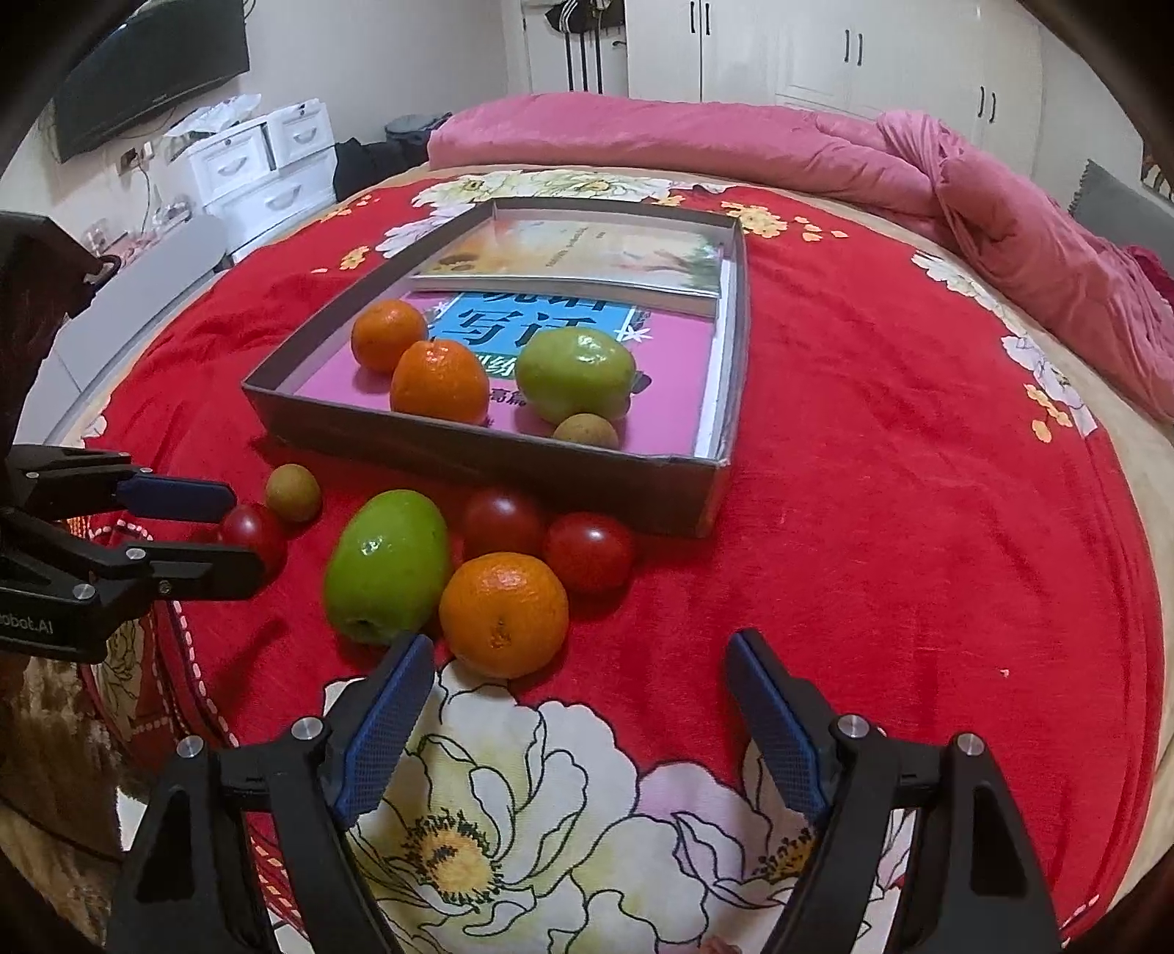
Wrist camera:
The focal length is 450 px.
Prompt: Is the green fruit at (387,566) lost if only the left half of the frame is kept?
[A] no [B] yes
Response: A

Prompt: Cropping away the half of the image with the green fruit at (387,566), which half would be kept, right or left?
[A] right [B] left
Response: A

